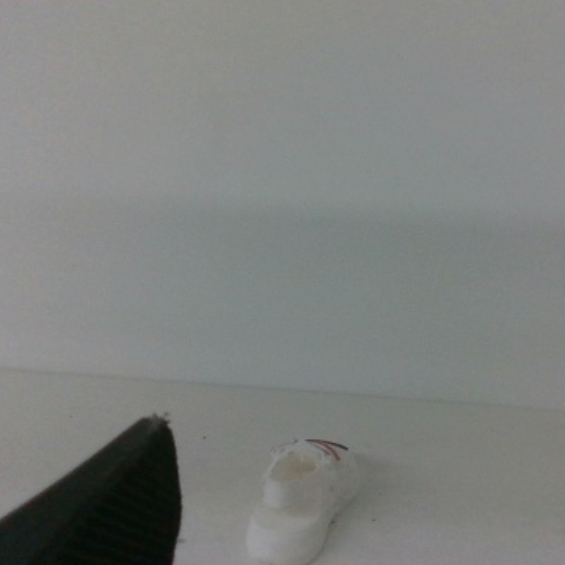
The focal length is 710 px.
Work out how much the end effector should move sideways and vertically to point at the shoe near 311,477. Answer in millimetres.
left by 36, then down by 209

